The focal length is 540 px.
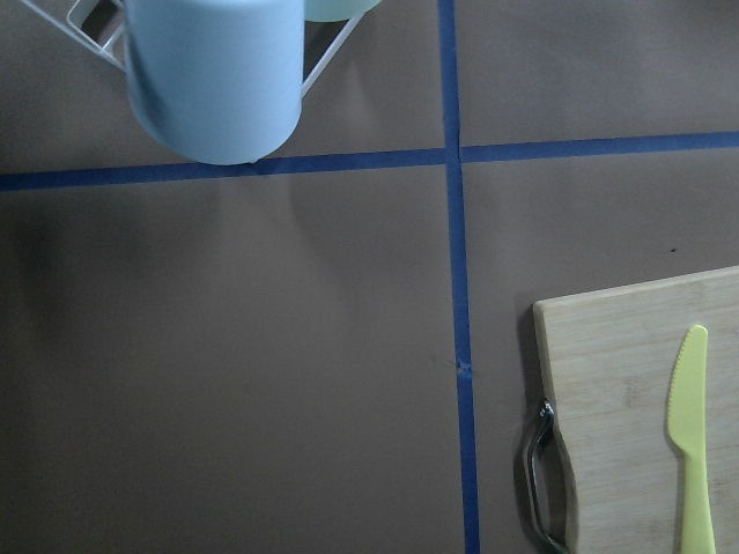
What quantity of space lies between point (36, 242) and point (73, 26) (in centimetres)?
13.0

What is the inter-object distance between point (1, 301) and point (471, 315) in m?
0.291

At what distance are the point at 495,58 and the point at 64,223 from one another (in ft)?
0.922

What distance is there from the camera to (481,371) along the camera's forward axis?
342 millimetres

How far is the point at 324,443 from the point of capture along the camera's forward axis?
343 mm

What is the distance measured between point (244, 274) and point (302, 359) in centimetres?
6.4

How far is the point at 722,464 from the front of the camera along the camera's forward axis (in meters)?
0.337

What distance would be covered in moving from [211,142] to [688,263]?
0.970 feet

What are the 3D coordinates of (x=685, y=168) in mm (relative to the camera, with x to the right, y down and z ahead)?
(197, -68, 335)

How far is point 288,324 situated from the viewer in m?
0.337

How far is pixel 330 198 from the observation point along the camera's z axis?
1.087ft

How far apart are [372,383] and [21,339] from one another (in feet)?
0.722

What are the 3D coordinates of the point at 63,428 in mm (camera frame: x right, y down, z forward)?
(-193, 95, 338)

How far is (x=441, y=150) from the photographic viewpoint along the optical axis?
331 mm

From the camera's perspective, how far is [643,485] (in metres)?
0.337

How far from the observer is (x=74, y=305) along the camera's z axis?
0.332 m

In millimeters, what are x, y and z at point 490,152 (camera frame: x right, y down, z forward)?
(75, -77, 332)

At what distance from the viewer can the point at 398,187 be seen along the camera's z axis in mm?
332
